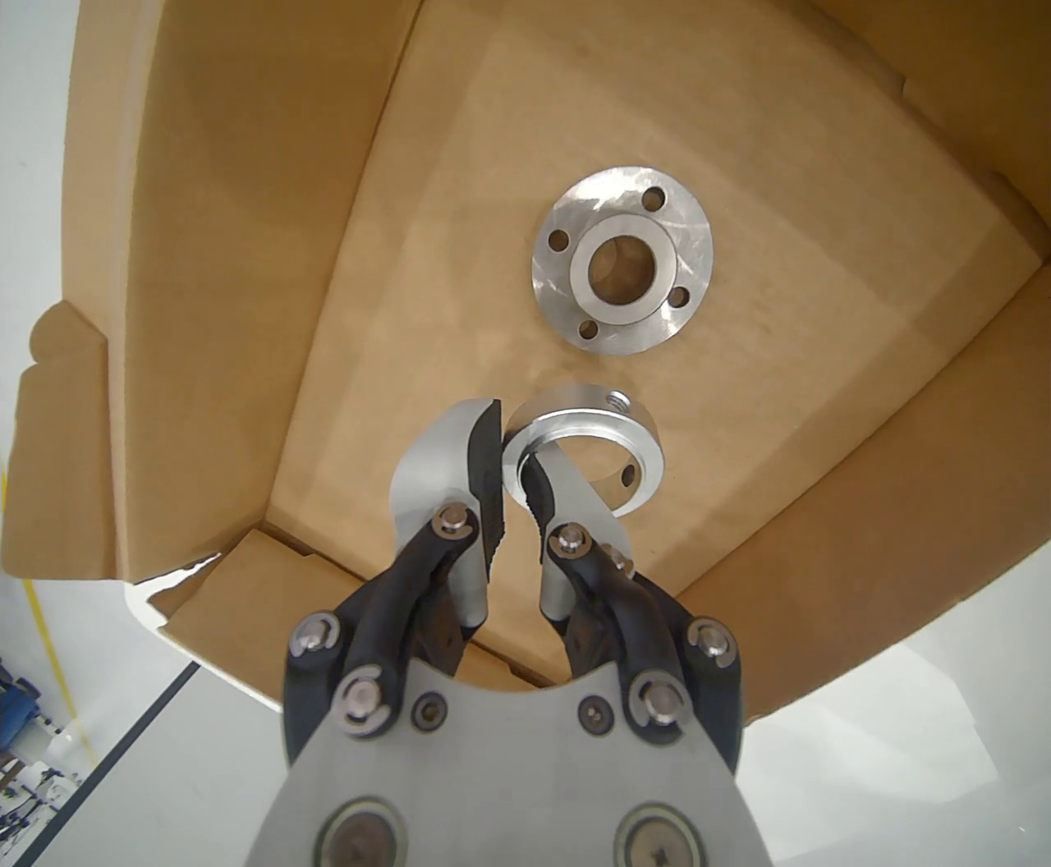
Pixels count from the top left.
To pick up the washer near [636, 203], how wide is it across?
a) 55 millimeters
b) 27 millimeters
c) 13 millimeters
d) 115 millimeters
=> a
